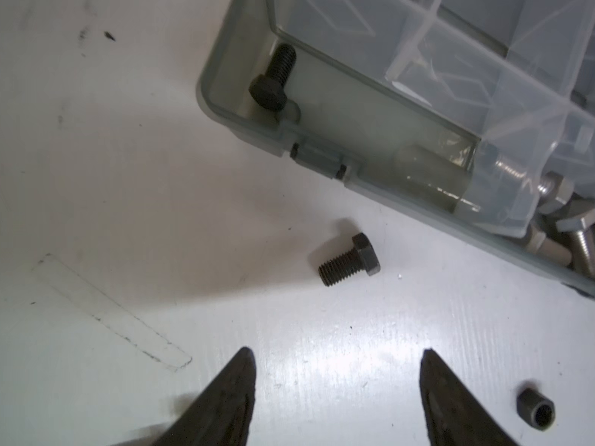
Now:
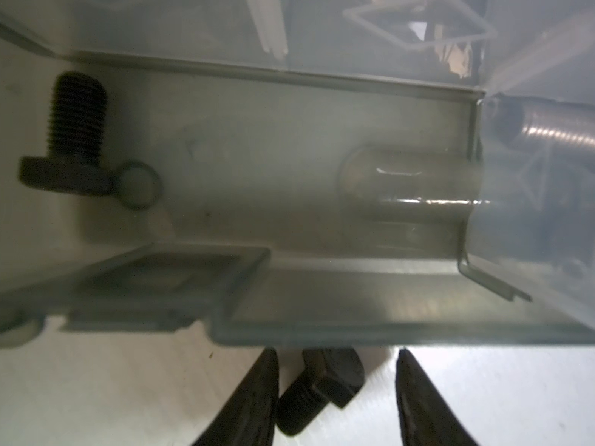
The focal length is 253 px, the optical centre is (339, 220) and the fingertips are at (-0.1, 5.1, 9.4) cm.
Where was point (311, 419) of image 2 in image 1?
[345, 276]
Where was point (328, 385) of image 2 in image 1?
[368, 253]
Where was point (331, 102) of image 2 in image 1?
[401, 113]
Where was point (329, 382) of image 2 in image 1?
[368, 252]
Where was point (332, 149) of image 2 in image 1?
[395, 137]
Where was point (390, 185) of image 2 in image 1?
[419, 169]
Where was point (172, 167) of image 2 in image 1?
[309, 110]
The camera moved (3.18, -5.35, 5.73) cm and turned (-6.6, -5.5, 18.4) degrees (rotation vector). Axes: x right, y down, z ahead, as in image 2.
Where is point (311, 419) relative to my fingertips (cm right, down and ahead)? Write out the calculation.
Match in image 1: (345, 276)
Lens distortion: small
With the camera's turn undone = (345, 276) rotated by (6.6, 5.5, -18.4) degrees = (381, 238)
Parallax in y = 238 − 419 = -181 px
Pixels from centre = 238 − 220 = 18 px
Depth = (focal length × move down − pixels from centre × move ahead) ÷ parallax = (253 × (-5.35) − 18 × 5.73) ÷ (-181) = (-1353.55 − 103.14) ÷ (-181) = -1456.69 ÷ (-181) = 8.0 cm
Right of the camera ≈ -0.9 cm
Down from the camera ≈ 5.9 cm
Offset = (right, down, depth) − fingertips = (-0.9, 5.9, 8.0) − (-0.1, 5.1, 9.4) = (-0.8, 0.8, -1.4) cm
Between the fingers? yes
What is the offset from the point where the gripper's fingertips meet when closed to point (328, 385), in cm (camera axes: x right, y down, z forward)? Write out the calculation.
Match in image 1: (368, 253)
Lens distortion: small
With the camera's turn undone = (368, 253) rotated by (6.6, 5.5, -18.4) degrees = (397, 210)
Parallax in y = 210 − 385 = -175 px
Pixels from centre = 210 − 220 = -10 px
Depth = (focal length × move down − pixels from centre × move ahead) ÷ parallax = (253 × (-5.35) − (-10) × 5.73) ÷ (-175) = (-1353.55 − (-57.3)) ÷ (-175) = -1296.25 ÷ (-175) = 7.4 cm
Right of the camera ≈ -0.3 cm
Down from the camera ≈ 4.5 cm
Offset = (right, down, depth) − fingertips = (-0.3, 4.5, 7.4) − (-0.1, 5.1, 9.4) = (-0.2, -0.6, -2.0) cm
Between the fingers? maybe
